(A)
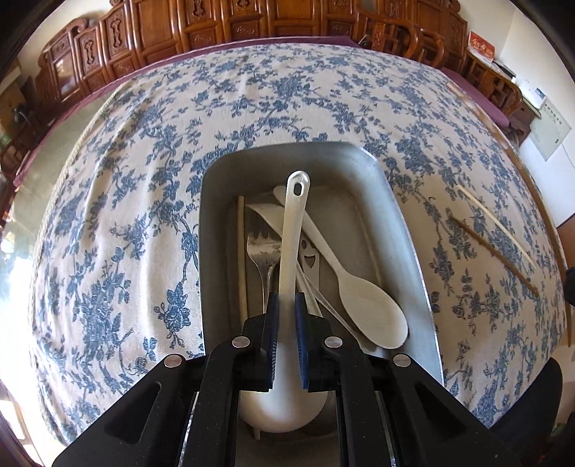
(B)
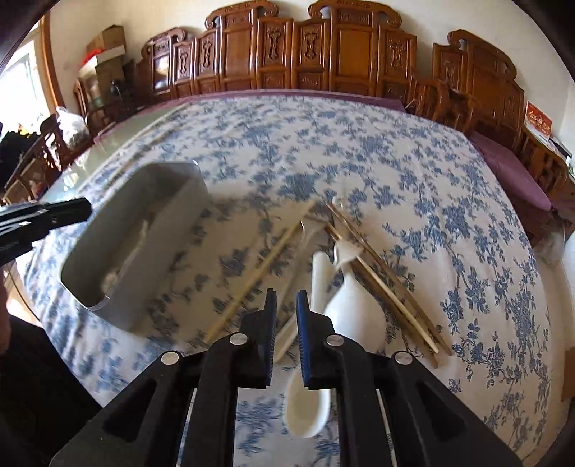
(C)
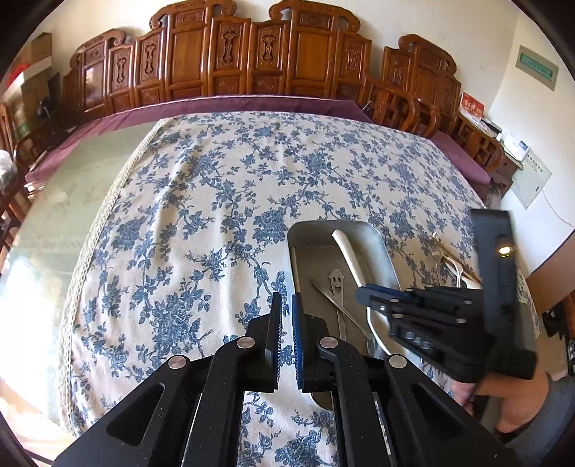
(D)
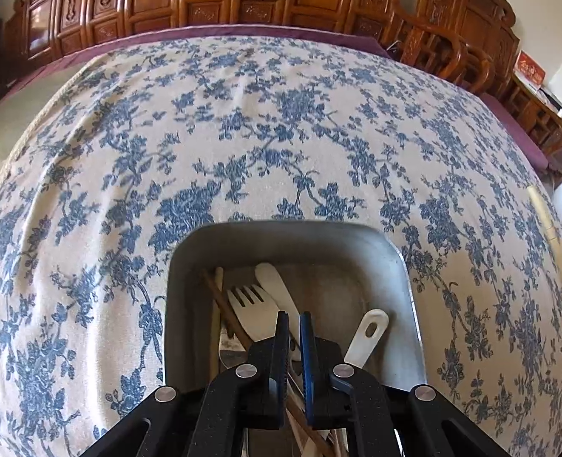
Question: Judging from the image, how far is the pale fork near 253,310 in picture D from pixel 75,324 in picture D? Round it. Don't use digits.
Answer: fourteen centimetres

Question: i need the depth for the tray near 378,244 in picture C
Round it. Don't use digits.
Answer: twenty-seven centimetres

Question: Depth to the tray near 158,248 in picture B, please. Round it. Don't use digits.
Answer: nineteen centimetres

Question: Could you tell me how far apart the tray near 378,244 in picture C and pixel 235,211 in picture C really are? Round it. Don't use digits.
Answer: twenty-one centimetres

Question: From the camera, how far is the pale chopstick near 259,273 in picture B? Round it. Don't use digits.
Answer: twenty-one centimetres

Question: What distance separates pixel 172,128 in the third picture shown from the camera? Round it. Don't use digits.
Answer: fifty centimetres

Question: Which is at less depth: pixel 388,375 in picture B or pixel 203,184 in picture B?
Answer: pixel 388,375 in picture B

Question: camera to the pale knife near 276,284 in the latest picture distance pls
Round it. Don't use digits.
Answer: sixteen centimetres

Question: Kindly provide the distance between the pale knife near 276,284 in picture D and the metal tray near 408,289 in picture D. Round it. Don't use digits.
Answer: eight centimetres

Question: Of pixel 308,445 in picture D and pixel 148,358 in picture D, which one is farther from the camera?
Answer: pixel 148,358 in picture D

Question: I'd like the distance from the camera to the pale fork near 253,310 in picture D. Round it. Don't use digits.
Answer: fourteen centimetres

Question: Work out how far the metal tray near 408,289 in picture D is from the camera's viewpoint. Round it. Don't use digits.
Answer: twelve centimetres

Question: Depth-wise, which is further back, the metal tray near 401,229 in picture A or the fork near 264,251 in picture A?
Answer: the fork

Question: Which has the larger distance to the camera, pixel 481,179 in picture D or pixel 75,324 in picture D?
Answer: pixel 481,179 in picture D

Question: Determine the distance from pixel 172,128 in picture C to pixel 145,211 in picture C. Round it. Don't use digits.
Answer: thirty-two centimetres

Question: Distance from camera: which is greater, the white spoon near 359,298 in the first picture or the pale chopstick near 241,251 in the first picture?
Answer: the pale chopstick

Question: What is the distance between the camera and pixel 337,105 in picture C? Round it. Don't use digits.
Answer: one hundred four centimetres

